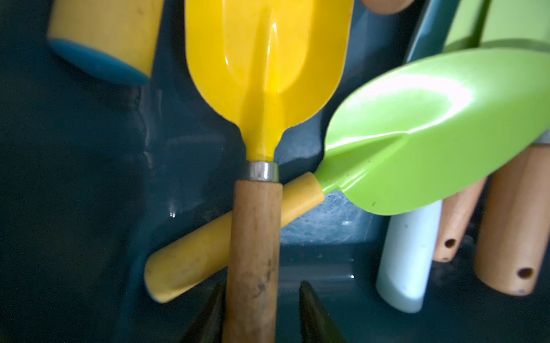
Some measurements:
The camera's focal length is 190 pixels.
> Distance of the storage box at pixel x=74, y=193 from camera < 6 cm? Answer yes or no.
No
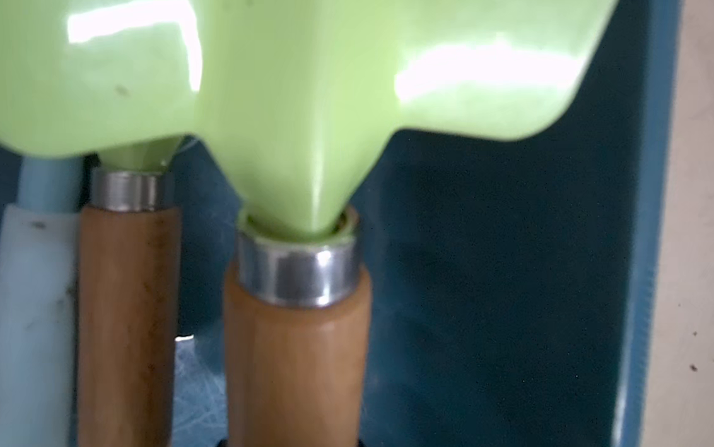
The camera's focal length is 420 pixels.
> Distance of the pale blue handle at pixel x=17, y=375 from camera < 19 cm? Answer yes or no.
Yes
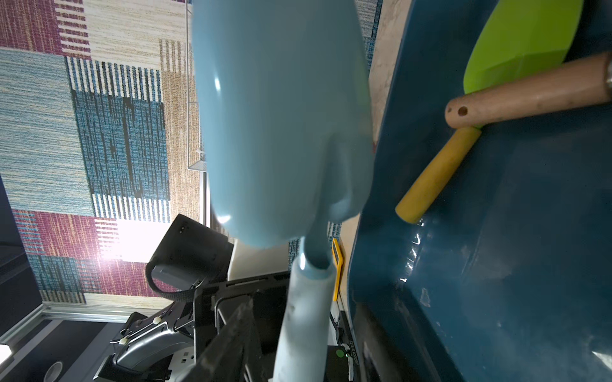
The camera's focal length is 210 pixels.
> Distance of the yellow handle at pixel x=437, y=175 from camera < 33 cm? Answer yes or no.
Yes
